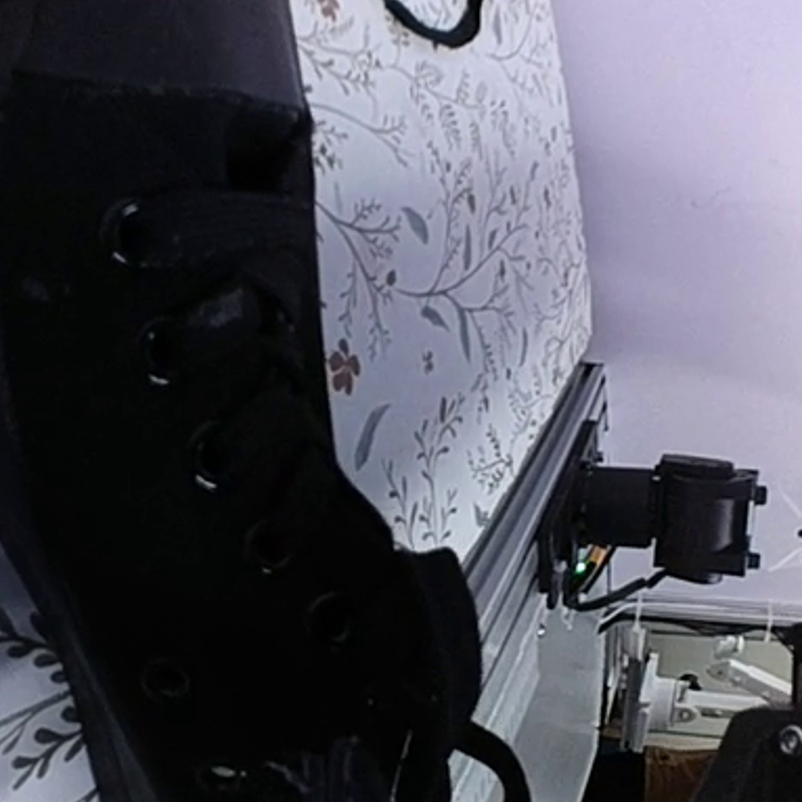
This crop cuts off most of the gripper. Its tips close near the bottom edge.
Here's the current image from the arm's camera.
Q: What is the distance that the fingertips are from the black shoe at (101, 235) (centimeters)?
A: 8.0
